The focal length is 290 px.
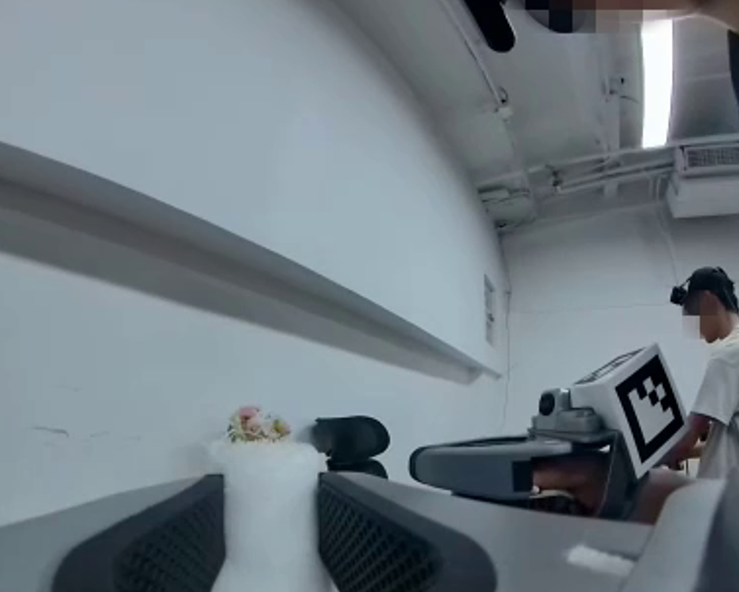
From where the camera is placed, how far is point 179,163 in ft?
1.84

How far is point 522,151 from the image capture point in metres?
2.93

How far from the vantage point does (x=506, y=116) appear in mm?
2215

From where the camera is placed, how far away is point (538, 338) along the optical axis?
354.3 centimetres

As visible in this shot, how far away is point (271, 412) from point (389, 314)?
0.66 m

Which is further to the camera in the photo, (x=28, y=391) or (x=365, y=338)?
(x=365, y=338)

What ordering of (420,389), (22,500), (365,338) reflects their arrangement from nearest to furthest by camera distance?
(22,500), (365,338), (420,389)

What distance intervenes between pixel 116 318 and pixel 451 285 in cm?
188.9

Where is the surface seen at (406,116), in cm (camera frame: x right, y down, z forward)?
(30.4, -120.4, 194.8)

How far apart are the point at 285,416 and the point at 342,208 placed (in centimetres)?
76.6

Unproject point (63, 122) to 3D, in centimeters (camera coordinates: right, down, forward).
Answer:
(-55.8, -38.3, 34.3)

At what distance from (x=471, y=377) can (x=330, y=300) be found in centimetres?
224.1

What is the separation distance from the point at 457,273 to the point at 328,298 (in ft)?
4.39

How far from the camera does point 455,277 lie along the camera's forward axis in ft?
6.98

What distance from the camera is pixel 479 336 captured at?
256.8 cm

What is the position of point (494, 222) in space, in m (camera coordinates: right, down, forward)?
(1.749, -1.012, 4.199)

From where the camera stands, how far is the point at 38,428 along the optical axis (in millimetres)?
318

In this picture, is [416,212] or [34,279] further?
[416,212]

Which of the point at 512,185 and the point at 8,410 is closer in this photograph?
the point at 8,410

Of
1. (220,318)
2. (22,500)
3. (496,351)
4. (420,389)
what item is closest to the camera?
(22,500)

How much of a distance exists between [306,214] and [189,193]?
1.269 ft

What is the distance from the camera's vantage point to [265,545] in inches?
3.31

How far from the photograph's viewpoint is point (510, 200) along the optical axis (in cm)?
371.6
